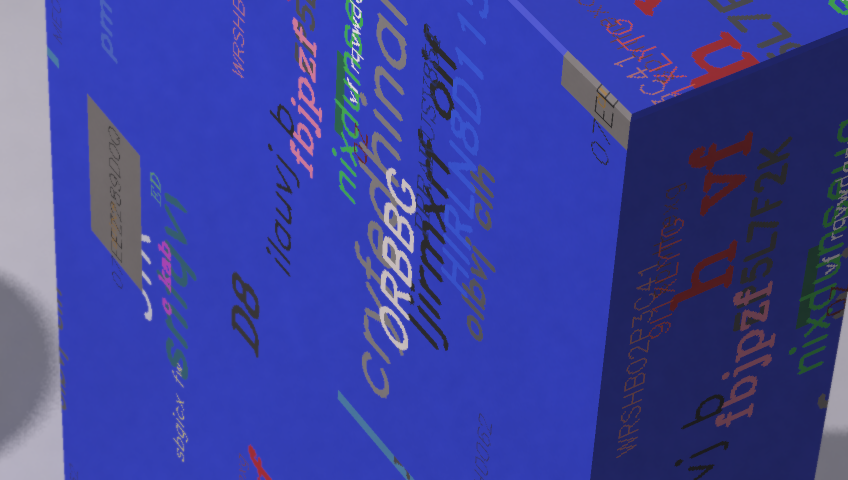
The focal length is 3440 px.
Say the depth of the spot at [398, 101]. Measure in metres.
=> 0.631 meters
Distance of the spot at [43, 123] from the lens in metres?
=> 0.986 meters
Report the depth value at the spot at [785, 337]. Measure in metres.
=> 0.625 meters
